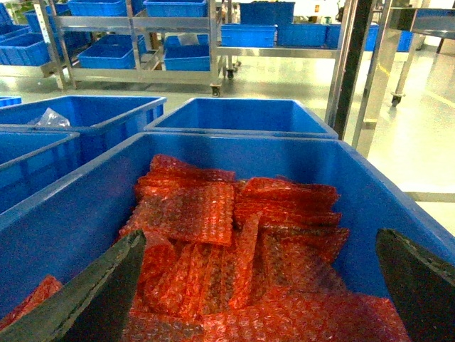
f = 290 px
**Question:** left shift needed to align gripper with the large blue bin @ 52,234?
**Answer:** Yes.

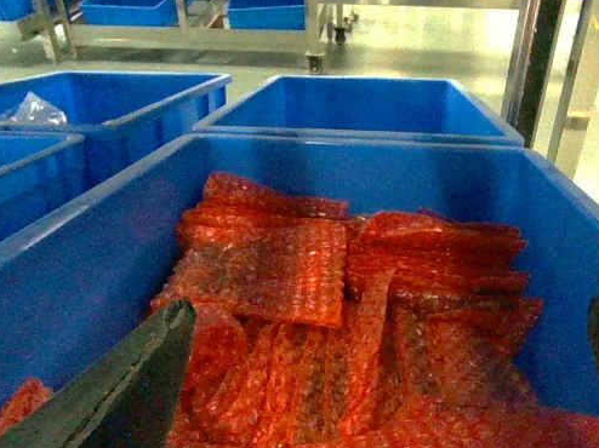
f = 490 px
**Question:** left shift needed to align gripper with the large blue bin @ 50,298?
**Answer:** Yes.

